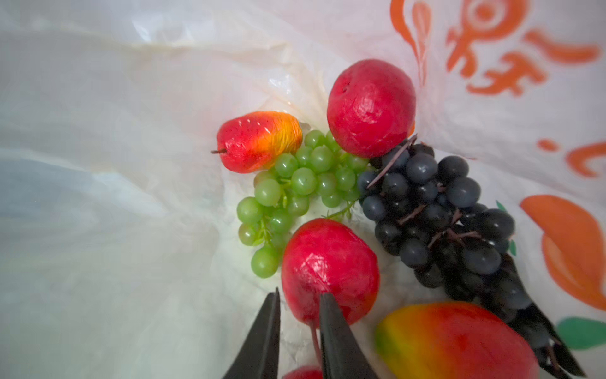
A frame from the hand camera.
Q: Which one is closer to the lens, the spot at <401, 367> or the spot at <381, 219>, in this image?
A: The spot at <401, 367> is closest.
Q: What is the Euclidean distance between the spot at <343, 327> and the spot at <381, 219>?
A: Looks like 0.098 m.
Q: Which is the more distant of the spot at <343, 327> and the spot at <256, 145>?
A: The spot at <256, 145>, by depth.
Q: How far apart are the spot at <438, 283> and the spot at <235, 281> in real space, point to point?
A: That's roughly 0.141 m.
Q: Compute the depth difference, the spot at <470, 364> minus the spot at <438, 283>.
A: Just about -0.036 m.
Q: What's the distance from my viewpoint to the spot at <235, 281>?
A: Around 0.156 m.
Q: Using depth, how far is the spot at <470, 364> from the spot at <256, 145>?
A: It's about 0.169 m.
